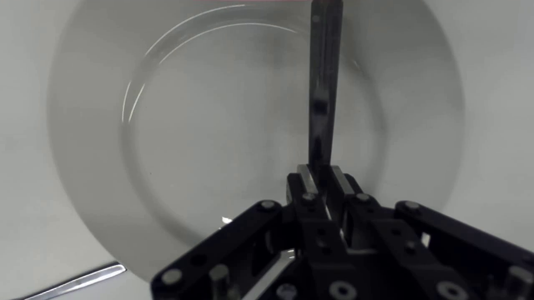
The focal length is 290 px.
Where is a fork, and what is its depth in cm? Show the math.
Position in the image: (323, 83)
Endpoints: (309, 88), (336, 89)
Size in pixels = sqrt((336 - 309)**2 + (89 - 88)**2) = 27 px
True size ~ 1.4 cm
Depth = focal length * true size / size in pixels = 290 * 1.4 / 27 = 15.0 cm
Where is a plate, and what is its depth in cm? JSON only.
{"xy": [208, 125], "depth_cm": 19.4}
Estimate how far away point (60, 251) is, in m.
0.244
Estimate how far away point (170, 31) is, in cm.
17.3
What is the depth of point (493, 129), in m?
0.192
